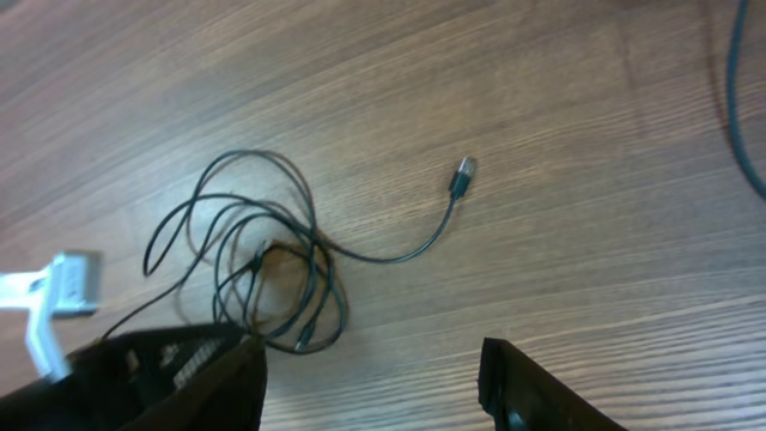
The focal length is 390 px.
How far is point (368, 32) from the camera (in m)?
0.343
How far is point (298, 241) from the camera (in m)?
0.360
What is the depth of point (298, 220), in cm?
36.0
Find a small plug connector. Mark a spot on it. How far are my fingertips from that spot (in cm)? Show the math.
Where the fingertips would meet: at (378, 357), depth ≈ 9.5 cm
Small plug connector: at (461, 178), depth ≈ 31.5 cm
Forward = object depth - fingertip depth = 31.5 - 9.5 = 22.0 cm
Right of the fingertips ≈ 6.7 cm
Down from the fingertips ≈ -6.4 cm
Distance = √(forward² + right² + down²) = √(22.0² + 6.7² + (-6.4)²) = 23.9 cm
